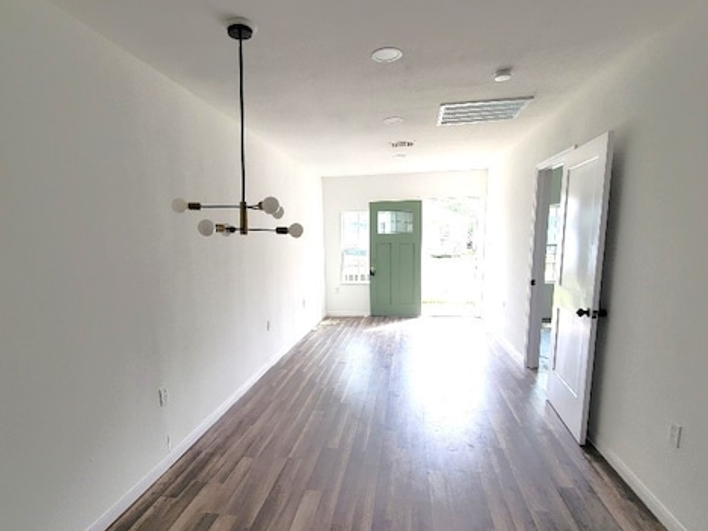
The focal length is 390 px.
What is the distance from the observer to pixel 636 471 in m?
2.25

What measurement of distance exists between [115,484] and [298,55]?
256 centimetres

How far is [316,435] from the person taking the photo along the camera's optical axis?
286cm

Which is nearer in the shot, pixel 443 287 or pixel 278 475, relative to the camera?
pixel 278 475

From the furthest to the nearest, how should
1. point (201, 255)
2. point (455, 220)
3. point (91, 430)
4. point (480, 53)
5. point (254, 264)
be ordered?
point (455, 220), point (254, 264), point (201, 255), point (480, 53), point (91, 430)

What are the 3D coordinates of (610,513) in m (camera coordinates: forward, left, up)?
(2.06, -1.34, -1.31)

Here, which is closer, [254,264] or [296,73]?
[296,73]

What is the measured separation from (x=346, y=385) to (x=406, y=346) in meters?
1.53

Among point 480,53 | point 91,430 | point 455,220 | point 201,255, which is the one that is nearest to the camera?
point 91,430

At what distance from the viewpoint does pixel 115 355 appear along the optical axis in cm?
203

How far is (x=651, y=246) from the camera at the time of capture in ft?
7.19

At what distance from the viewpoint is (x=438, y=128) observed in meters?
3.95

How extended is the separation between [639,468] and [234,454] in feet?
8.07

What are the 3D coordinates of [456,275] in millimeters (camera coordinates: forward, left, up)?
(8134, -2091, -222)

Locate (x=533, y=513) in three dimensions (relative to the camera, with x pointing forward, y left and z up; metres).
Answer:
(2.05, -0.94, -1.31)

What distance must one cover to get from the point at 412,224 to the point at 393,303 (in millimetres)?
1442

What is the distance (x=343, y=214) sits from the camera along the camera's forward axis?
703cm

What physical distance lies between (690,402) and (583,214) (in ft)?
4.55

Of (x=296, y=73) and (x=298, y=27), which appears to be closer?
(x=298, y=27)

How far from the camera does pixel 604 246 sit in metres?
2.56

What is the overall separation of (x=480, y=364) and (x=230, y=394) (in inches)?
108

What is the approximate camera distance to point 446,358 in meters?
4.66

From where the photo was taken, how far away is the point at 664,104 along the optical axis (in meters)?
2.10
